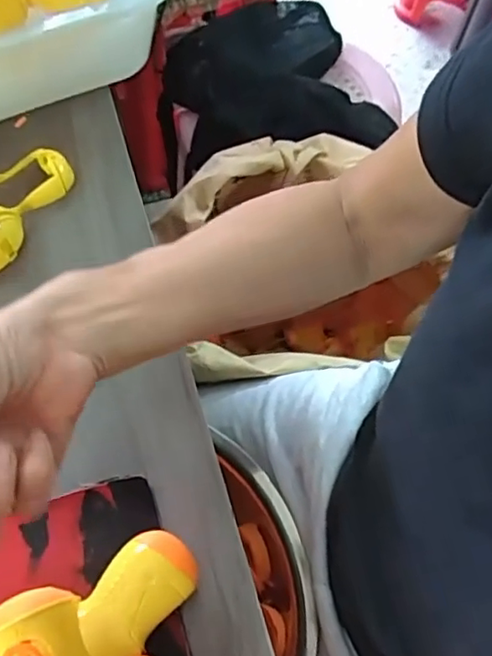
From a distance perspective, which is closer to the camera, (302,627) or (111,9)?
(111,9)

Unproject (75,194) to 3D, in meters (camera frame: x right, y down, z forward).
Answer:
(-0.133, -0.101, 0.459)

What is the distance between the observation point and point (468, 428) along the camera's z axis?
245mm

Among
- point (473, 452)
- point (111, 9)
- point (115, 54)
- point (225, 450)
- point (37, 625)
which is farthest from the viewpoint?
point (225, 450)

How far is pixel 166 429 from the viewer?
36.6 cm

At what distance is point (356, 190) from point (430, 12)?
4.453 ft

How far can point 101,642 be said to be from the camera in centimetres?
28.1

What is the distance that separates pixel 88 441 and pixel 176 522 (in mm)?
74

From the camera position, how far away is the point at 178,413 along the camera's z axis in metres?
0.37

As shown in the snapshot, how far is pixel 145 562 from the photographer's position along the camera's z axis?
0.30 meters

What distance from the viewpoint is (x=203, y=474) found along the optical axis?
1.186ft

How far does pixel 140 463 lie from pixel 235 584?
9.3 cm

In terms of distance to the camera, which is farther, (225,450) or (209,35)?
(209,35)

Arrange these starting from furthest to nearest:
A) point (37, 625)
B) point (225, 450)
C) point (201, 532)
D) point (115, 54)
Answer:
point (225, 450) → point (115, 54) → point (201, 532) → point (37, 625)

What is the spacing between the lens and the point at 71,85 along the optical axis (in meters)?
0.48

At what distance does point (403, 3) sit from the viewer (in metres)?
1.49

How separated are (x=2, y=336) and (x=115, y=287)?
0.07 m

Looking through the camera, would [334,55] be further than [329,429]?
Yes

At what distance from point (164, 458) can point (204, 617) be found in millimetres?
96

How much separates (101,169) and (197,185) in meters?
0.17

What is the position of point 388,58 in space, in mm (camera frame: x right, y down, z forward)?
(340, -646, 1527)

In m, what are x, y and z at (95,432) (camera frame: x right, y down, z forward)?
(-0.094, 0.066, 0.356)

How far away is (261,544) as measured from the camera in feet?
1.80
